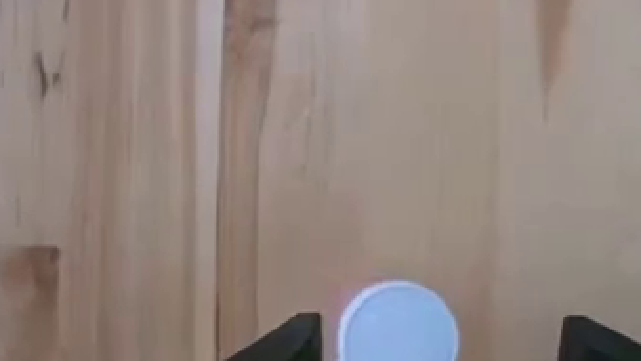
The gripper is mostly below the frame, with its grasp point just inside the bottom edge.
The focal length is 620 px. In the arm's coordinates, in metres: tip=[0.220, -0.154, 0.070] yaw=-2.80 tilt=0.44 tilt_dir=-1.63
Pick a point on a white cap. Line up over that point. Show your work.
White cap: pixel (399, 337)
Where the gripper would land: (421, 331)
Gap right in the image ≈ -0.006 m
Gap up in the image ≈ -0.001 m
Image right, in the arm's axes = (cos(yaw), sin(yaw)) = (cos(-2.80), sin(-2.80)) = (-0.942, -0.335)
Image up, in the arm's axes = (-sin(yaw), cos(yaw)) = (0.335, -0.942)
Move = gap right · image right + gap up · image up = -0.006 · (-0.942, -0.335) + (-0.001) · (0.335, -0.942) = (0.005, 0.003) m
Goal = tip + move = (0.220, -0.154) + (0.005, 0.003) = (0.225, -0.151) m
Length of the move = √(0.005² + 0.003²) = 0.006 m
Lined up before moving (within 0.02 m)? 0.006 < 0.02, so yes
